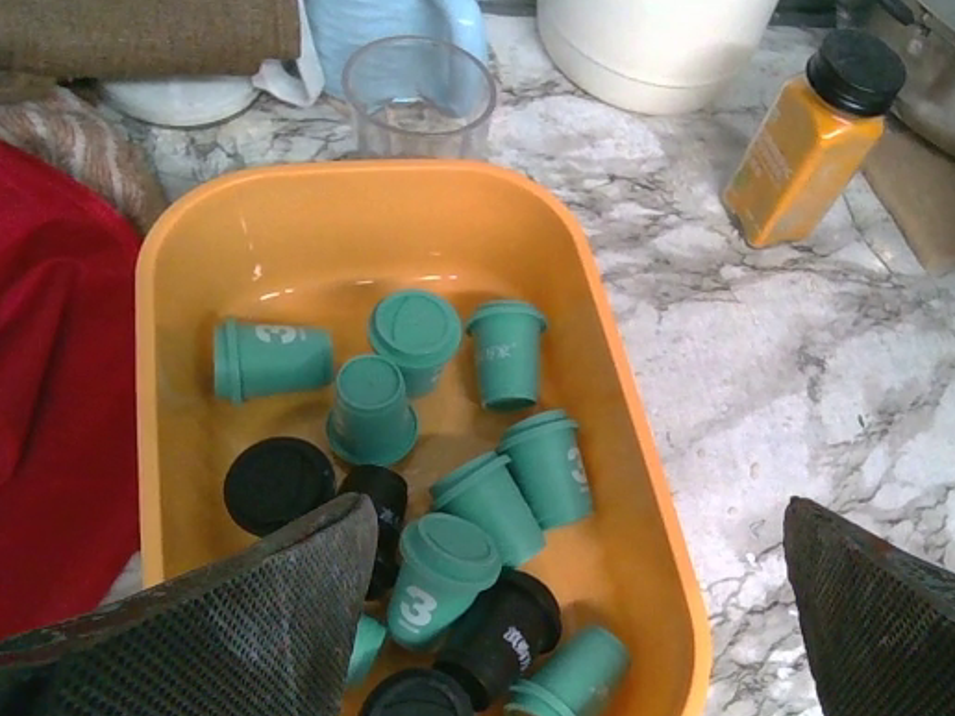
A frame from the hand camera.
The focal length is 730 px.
the black cup-shaped coffee capsule at (508, 626) length estimate - 44 millimetres
estimated width of the black cup-shaped coffee capsule at (508, 626) - 28 millimetres
the red cloth camera range - 291 millimetres
the amber bottle width across - 51 millimetres
which farther the shallow orange-yellow plastic tray or the black cup-shaped coffee capsule at (508, 626) - the shallow orange-yellow plastic tray
viewer distance to the amber bottle - 329 millimetres
